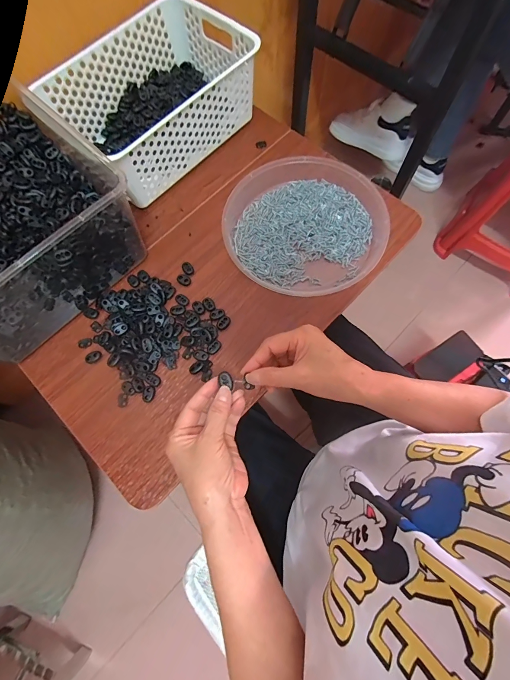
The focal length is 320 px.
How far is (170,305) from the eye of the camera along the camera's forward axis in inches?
18.45

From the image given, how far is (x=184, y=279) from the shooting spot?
0.478m

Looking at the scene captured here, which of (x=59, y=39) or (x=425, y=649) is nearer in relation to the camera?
(x=425, y=649)

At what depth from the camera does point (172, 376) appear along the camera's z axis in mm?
441

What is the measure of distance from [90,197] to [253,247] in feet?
0.805

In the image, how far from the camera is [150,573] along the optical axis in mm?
889

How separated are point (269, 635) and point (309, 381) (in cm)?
22.2

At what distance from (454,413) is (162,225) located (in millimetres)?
483

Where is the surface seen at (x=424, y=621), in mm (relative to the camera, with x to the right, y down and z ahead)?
(97, 162, 183)

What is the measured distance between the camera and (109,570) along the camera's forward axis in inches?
34.05

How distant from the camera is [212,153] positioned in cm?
55.8

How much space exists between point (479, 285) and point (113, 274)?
1.138 m

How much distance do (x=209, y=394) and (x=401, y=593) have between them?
22.5cm

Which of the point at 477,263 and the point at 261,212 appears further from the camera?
the point at 477,263

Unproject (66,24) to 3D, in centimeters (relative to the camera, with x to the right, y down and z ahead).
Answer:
(-29.1, -48.6, 49.7)

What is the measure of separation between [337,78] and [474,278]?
0.870m

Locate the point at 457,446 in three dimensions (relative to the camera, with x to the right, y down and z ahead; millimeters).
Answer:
(173, 91, 273)

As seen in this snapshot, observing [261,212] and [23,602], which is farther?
[23,602]

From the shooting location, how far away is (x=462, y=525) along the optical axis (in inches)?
8.37

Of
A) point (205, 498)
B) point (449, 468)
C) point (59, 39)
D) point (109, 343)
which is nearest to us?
point (449, 468)

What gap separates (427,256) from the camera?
1119mm

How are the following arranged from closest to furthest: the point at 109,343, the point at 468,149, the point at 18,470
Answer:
the point at 109,343 → the point at 18,470 → the point at 468,149

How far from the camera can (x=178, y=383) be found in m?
0.439
